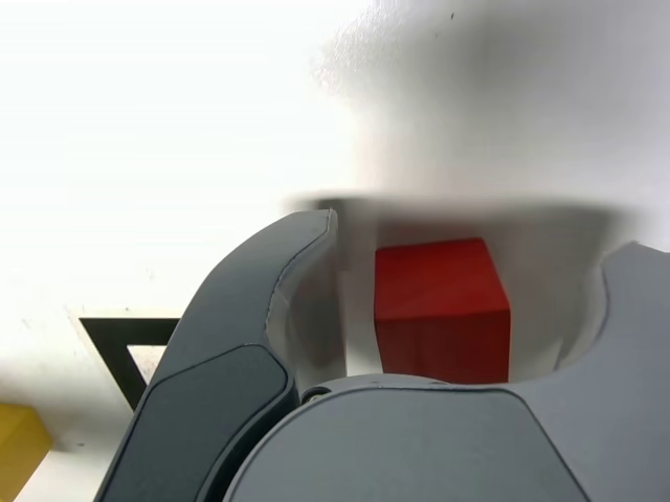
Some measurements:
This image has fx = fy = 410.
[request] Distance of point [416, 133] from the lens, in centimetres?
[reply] approximately 13.2 centimetres
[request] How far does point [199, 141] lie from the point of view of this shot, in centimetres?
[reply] approximately 14.2 centimetres
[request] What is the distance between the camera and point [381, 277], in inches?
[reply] approximately 5.4 inches
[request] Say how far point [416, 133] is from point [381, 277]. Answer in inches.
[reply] approximately 1.9 inches
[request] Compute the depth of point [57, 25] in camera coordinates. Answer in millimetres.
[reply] approximately 126 millimetres
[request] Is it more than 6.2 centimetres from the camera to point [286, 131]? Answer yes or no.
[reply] yes
